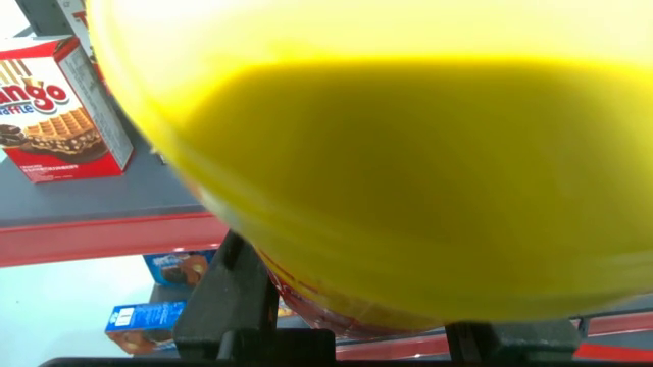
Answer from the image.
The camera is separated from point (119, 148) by 0.359 m.
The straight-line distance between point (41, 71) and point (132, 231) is 0.158 m.
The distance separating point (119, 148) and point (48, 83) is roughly 0.090 m.
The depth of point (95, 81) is 0.317 m.
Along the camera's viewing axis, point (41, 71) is 0.277 m out.
